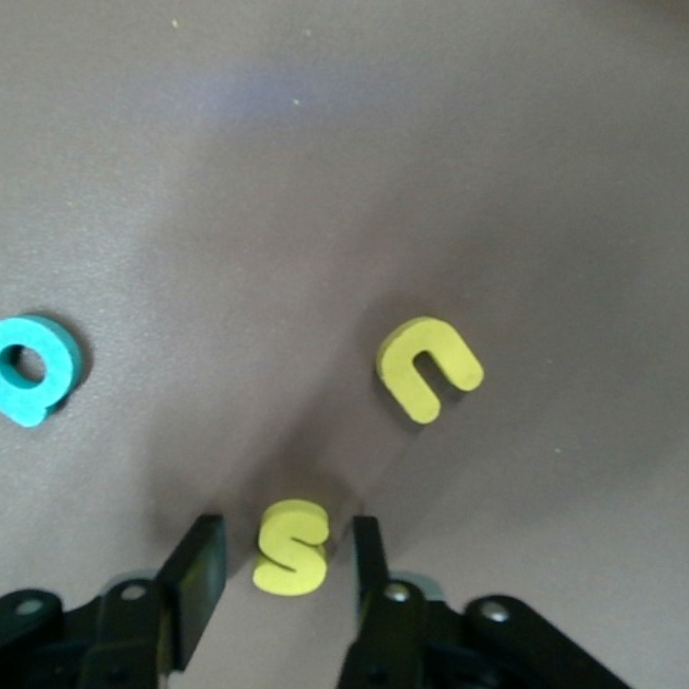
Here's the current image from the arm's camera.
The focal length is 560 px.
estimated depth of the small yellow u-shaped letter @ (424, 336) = 14.5 centimeters
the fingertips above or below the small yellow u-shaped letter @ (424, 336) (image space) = Below
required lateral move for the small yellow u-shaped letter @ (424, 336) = Right
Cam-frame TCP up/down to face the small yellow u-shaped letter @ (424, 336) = Up
